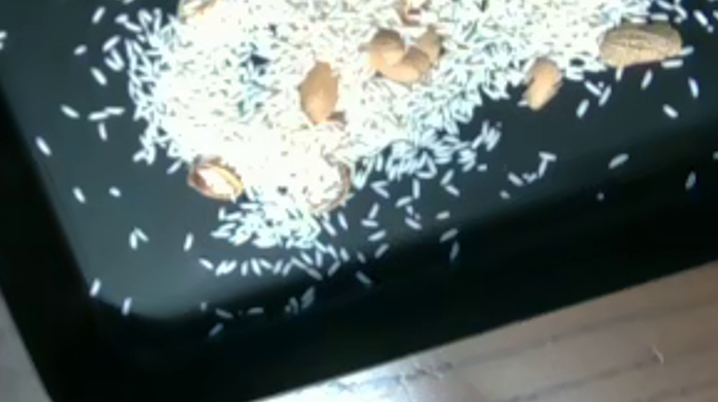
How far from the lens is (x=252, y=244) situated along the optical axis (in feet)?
0.951

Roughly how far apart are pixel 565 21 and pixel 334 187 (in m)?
0.096

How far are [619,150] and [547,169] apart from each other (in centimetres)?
2.6

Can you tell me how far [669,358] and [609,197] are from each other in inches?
2.75

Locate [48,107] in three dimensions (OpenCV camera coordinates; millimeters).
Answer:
(-109, -33, 275)

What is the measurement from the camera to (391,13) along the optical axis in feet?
0.876

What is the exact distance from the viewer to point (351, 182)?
284mm

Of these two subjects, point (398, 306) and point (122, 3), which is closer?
point (122, 3)

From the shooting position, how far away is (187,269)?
0.292 m

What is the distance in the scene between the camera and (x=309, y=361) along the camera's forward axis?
11.03 inches

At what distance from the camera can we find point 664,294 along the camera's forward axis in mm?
305

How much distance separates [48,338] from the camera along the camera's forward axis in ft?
0.882

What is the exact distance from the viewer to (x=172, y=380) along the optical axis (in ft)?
0.953

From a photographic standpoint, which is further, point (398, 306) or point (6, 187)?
point (398, 306)

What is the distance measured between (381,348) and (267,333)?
46 millimetres

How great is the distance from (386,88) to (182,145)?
7.4 cm

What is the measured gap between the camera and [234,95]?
274mm

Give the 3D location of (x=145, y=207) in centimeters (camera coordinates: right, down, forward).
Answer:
(-7.7, 0.2, 28.5)

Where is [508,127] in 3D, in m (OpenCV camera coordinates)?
(0.051, -0.026, 0.282)

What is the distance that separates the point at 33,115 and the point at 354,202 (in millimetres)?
117

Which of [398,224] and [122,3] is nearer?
[122,3]
